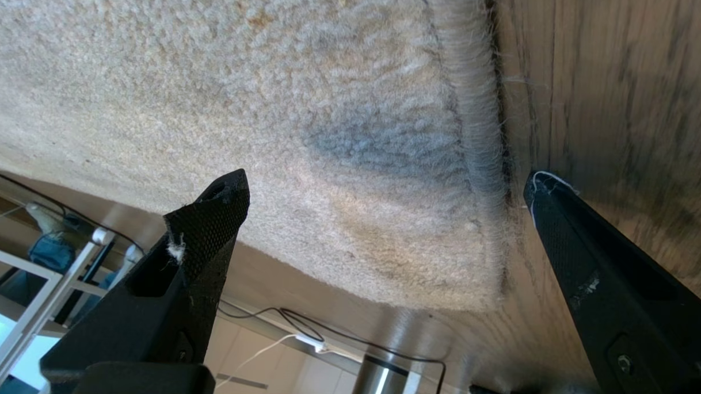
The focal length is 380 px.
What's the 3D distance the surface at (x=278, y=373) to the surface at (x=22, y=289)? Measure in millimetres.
1971 millimeters
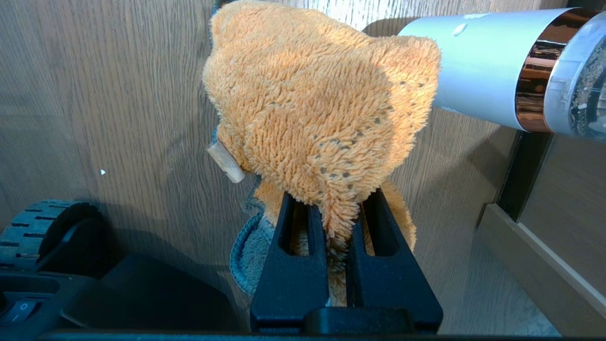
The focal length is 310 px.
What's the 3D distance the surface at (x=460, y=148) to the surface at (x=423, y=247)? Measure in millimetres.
160 millimeters
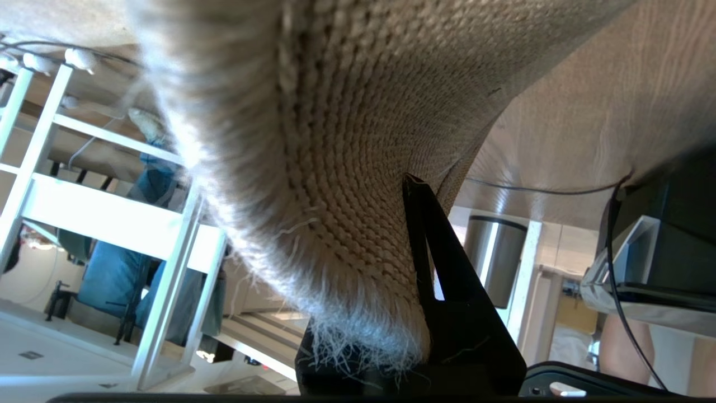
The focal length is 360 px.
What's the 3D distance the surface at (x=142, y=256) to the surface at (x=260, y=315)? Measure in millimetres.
1229 millimeters
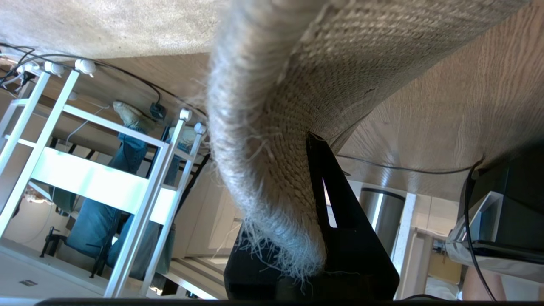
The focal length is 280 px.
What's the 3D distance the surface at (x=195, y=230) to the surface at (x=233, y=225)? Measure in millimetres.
467 millimeters
